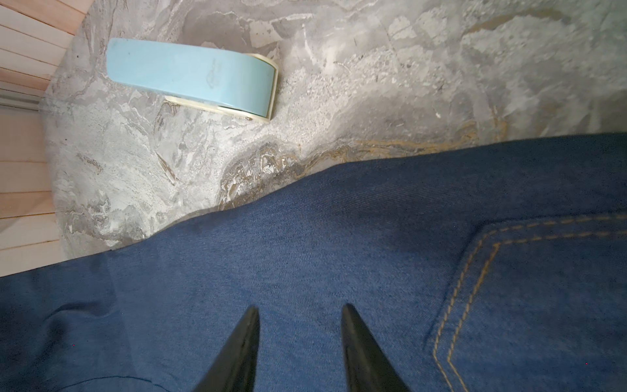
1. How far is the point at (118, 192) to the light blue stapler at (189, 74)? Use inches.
11.9
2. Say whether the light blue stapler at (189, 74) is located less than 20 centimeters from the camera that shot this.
yep
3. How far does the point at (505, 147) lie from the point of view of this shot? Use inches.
4.1
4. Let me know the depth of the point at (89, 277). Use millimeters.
326
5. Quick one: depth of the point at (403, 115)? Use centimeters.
13.7
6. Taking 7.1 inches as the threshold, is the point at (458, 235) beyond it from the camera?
nope
